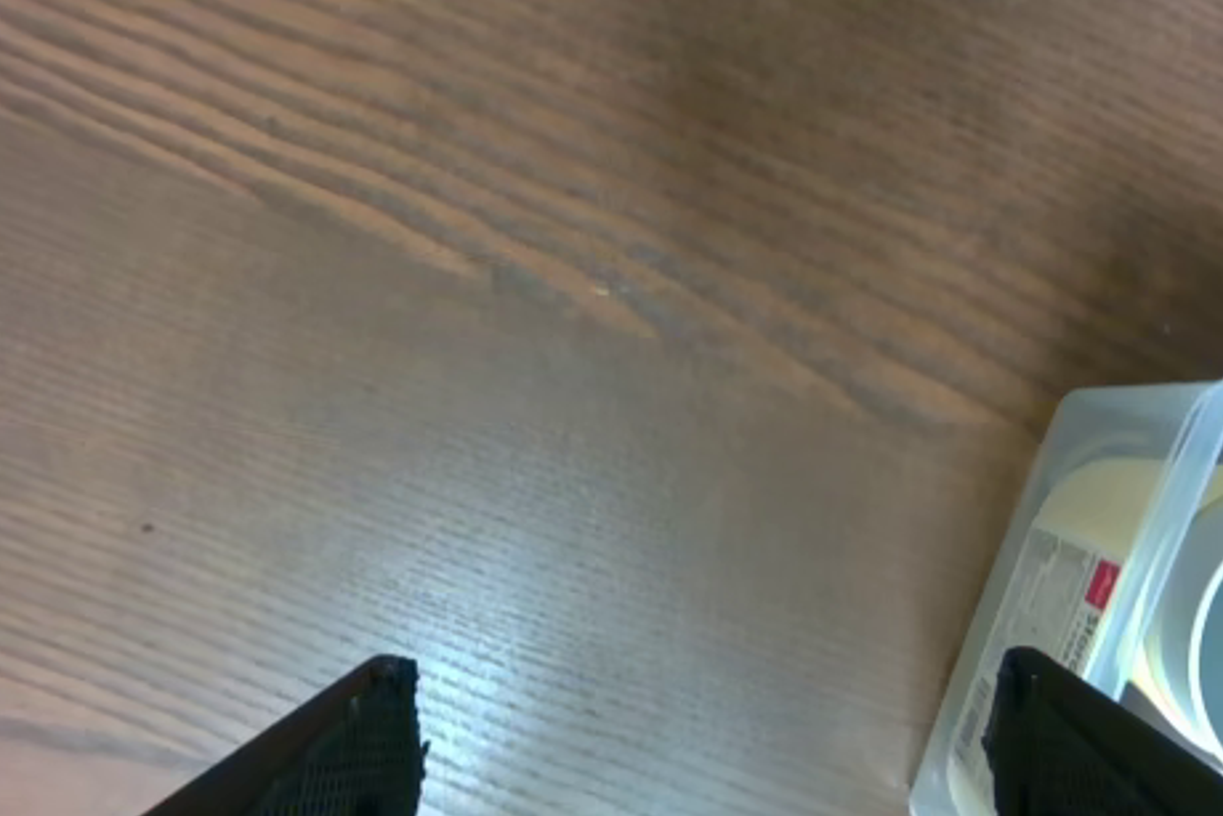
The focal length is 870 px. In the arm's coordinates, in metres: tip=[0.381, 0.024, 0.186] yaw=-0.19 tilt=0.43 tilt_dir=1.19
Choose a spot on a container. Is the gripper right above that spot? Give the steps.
Container: at (1187, 439)
Where the gripper would land: (631, 474)
Gap right in the picture ≈ 0.129 m
Gap up in the picture ≈ 0.020 m
Picture right, in the arm's axes = (cos(yaw), sin(yaw)) = (cos(-0.19), sin(-0.19)) = (0.982, -0.189)
Picture up, in the arm's axes = (-sin(yaw), cos(yaw)) = (0.189, 0.982)
Move = gap right × picture right + gap up × picture up = 0.129 × (0.982, -0.189) + 0.020 × (0.189, 0.982) = (0.130, -0.005) m
Goal = tip + move = (0.381, 0.024) + (0.130, -0.005) = (0.511, 0.019) m
Distance to move = √(0.130² + (-0.005)²) = 0.130 m
Lined up (within 0.02 m)? 0.130 ≥ 0.02, so no
